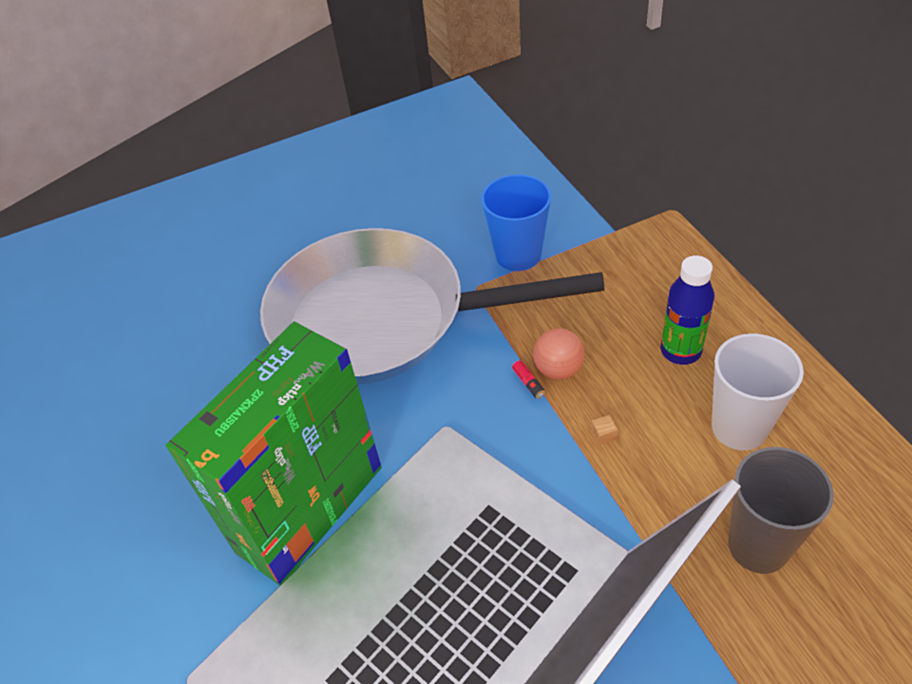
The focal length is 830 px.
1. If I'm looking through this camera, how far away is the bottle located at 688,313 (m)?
0.88 meters.
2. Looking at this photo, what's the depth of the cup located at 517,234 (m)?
1.00 meters.
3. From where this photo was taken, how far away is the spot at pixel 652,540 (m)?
0.71 meters.
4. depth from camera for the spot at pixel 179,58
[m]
2.85 meters.
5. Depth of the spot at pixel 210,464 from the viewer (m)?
0.67 meters.
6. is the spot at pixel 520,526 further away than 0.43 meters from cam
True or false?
True.
